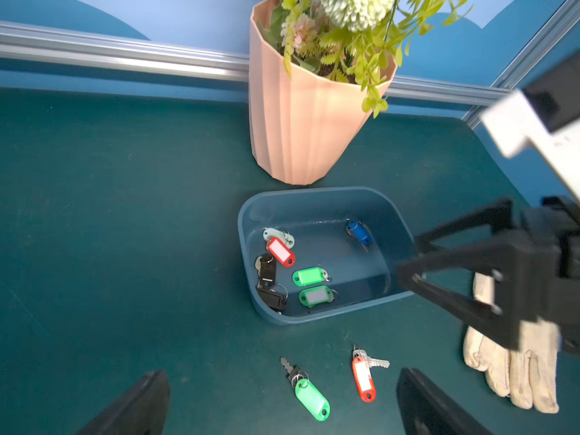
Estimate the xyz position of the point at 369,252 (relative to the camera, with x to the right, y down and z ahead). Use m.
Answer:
(0.125, 0.053, 0.385)

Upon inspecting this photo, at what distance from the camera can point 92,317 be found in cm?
25.1

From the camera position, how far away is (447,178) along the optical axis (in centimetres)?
53.1

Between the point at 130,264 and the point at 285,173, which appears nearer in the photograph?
the point at 130,264

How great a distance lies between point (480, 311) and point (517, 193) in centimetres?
59.5

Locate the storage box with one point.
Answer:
(315, 194)

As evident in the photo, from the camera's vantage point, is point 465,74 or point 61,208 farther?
point 465,74

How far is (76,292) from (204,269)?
0.443ft

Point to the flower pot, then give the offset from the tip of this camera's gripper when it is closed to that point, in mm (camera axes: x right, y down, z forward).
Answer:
(300, 124), offset (15, -166, 225)

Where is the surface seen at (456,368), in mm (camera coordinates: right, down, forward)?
(229, 194, 332)

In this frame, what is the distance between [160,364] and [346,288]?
0.792 ft

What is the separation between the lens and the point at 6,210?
28.0 centimetres

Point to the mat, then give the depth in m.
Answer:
(89, 226), 0.295 m

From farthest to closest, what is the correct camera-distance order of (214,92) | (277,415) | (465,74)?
(465,74) > (214,92) > (277,415)

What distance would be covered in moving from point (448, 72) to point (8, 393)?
872 mm

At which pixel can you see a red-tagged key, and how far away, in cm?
(363, 378), 29.0 cm

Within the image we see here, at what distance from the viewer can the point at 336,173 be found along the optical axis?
1.474ft

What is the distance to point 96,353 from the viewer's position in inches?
9.33

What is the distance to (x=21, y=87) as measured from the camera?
0.373 meters

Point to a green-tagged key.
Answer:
(310,398)

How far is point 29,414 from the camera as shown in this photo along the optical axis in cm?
20.4

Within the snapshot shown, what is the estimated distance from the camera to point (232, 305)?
0.964 ft
